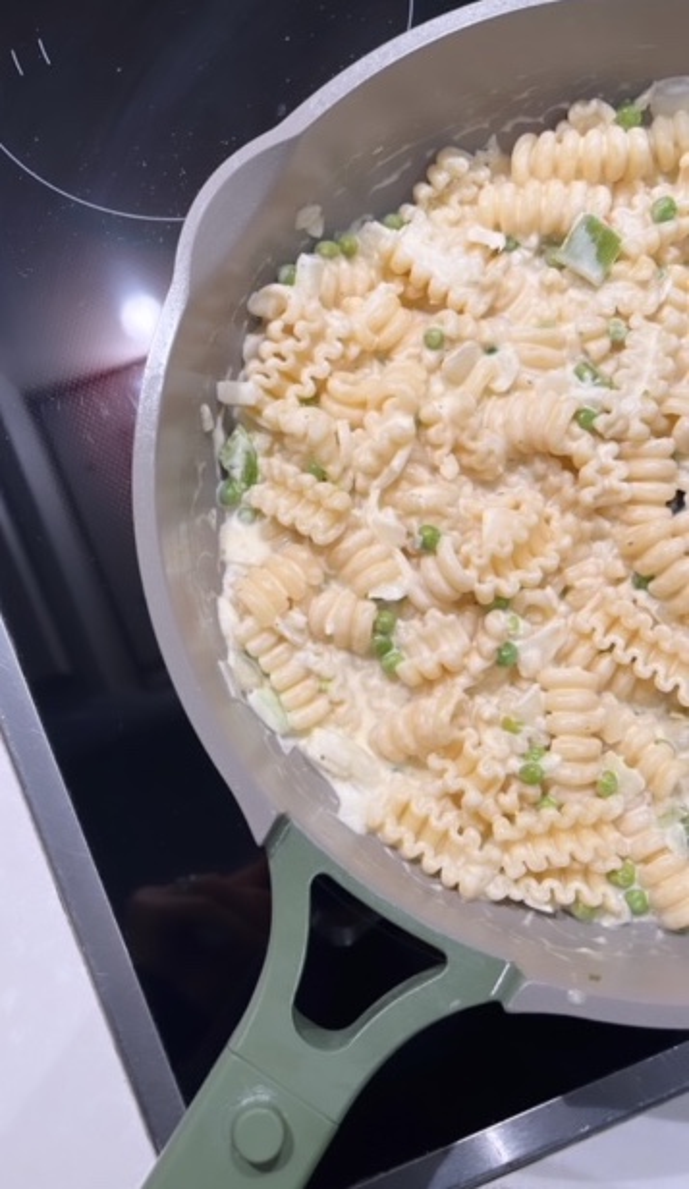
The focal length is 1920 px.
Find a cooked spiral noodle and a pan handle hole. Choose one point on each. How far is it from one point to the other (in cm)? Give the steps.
Cooked spiral noodle: at (591, 155), depth ≈ 52.2 cm
Pan handle hole: at (354, 958), depth ≈ 51.0 cm
Difference across the image ≈ 22.6 cm
Depth difference = 52.2 - 51.0 = 1.2 cm
Distance = √(difference across the image² + depth difference²) = √(22.6² + 1.2²) = 22.6 cm
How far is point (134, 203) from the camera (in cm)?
54.3
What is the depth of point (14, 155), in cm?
54.7
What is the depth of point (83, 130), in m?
0.547
